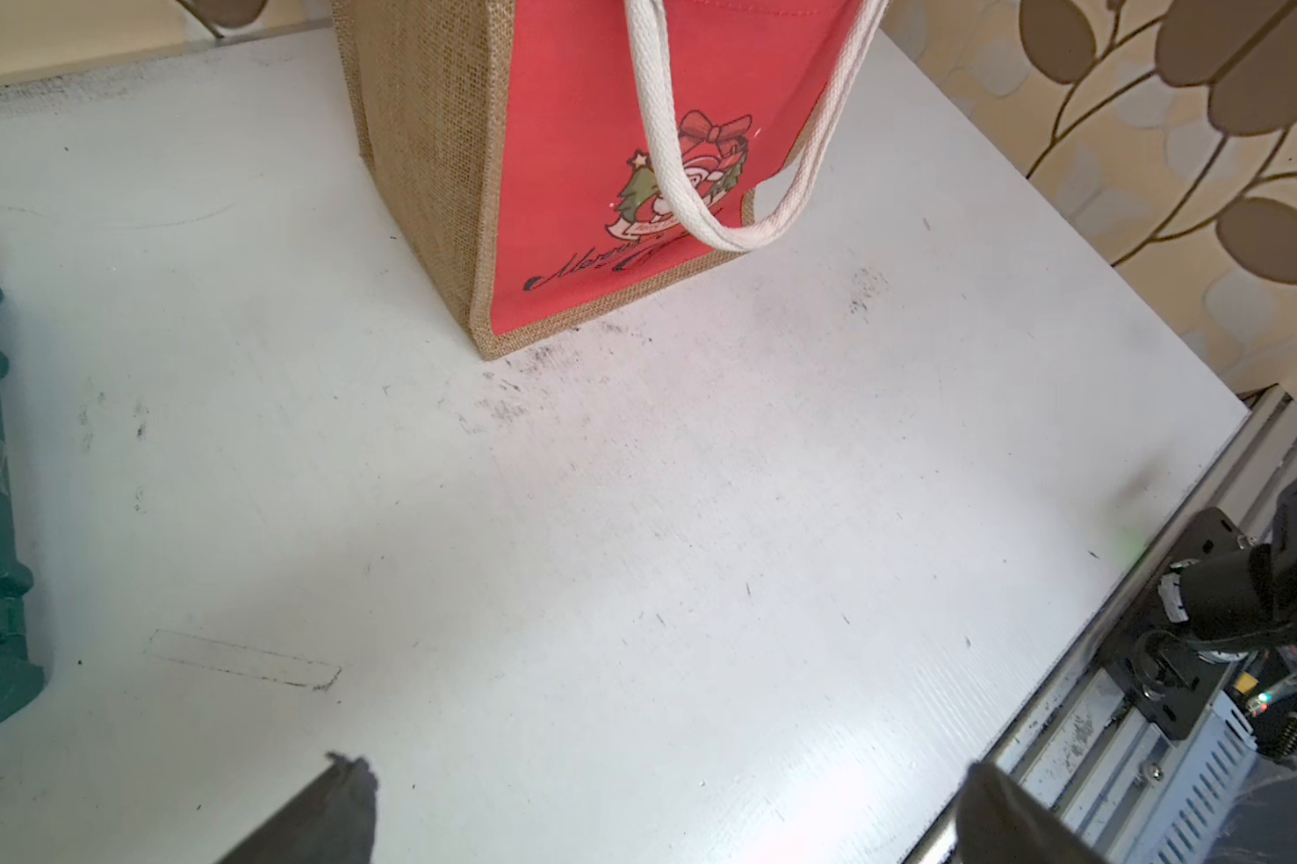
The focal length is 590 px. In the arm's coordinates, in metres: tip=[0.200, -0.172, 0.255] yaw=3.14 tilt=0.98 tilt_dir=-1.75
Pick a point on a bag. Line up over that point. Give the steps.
Bag: at (525, 117)
Going straight down, the gripper lands at: (553, 796)
Gap right in the image ≈ -0.046 m
Gap up in the image ≈ 0.250 m
Image right, in the arm's axes = (cos(yaw), sin(yaw)) = (cos(3.14), sin(3.14)) = (-1.000, 0.002)
Image up, in the arm's axes = (-sin(yaw), cos(yaw)) = (-0.002, -1.000)
Move = gap right * image right + gap up * image up = -0.046 * (-1.000, 0.002) + 0.250 * (-0.002, -1.000) = (0.045, -0.250) m
Target = tip + move = (0.200, -0.172) + (0.045, -0.250) = (0.245, -0.422) m
Length of the move = sqrt(0.045^2 + (-0.250)^2) = 0.254 m
Lined up before the move (within 0.02 m)? 0.254 >= 0.02, so no
